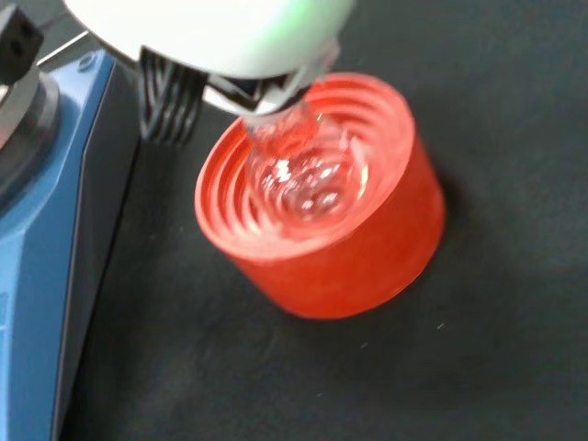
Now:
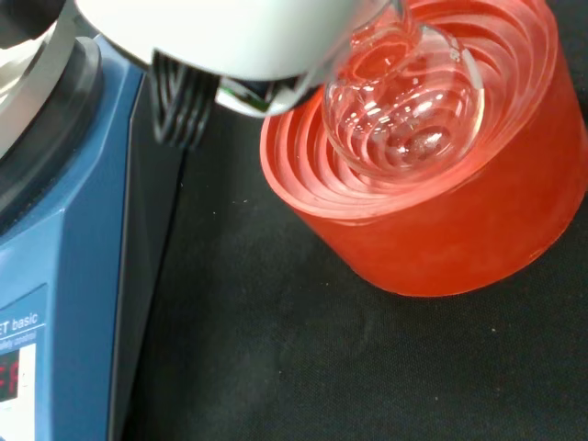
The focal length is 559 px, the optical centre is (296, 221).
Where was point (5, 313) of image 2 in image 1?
out of view
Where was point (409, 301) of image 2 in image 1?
[306, 321]
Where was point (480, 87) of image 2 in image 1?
[364, 165]
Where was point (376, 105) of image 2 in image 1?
[287, 171]
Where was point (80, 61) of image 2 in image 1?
[42, 100]
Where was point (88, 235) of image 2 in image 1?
[44, 254]
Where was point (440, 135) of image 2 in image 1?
[336, 194]
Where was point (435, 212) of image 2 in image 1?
[322, 258]
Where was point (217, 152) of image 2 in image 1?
[158, 183]
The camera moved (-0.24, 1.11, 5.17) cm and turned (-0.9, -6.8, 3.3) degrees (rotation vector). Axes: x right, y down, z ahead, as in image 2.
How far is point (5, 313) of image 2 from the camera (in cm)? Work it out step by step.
Match in image 1: out of view, so can't triangulate
Estimated depth ≈ 20.1 cm
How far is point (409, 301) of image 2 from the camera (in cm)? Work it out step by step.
Match in image 1: (306, 321)
Lens distortion: small
Without the rotation = (306, 321) rotated by (0.9, 6.8, -3.3) degrees = (378, 310)
Disparity in x = 378 − 409 = -31 px
Pixels from centre = 378 − 296 = 82 px
Depth = (focal length × move right − pixels from centre × move ahead) / disparity = (559 × (-0.24) − 82 × 5.17) / (-31) = (-134.16 − 423.94) / (-31) = -558.1 / (-31) = 18.0 cm
